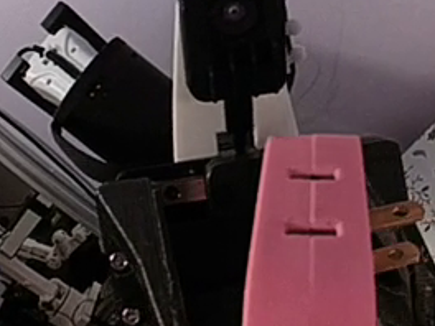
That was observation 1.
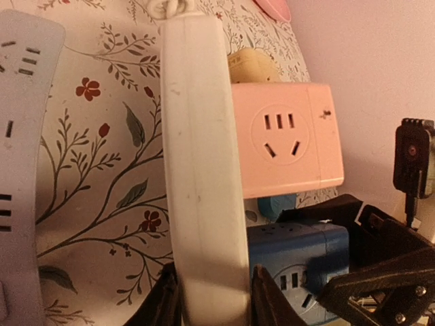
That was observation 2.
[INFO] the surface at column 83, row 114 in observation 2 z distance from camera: 12 cm
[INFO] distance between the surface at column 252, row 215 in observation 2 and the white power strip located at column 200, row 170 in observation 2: 16 cm
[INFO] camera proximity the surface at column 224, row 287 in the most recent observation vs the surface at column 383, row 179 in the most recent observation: the surface at column 224, row 287 in the most recent observation
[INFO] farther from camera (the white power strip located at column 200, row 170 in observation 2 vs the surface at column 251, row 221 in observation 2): the surface at column 251, row 221 in observation 2
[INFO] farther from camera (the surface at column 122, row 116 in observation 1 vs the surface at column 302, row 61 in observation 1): the surface at column 302, row 61 in observation 1
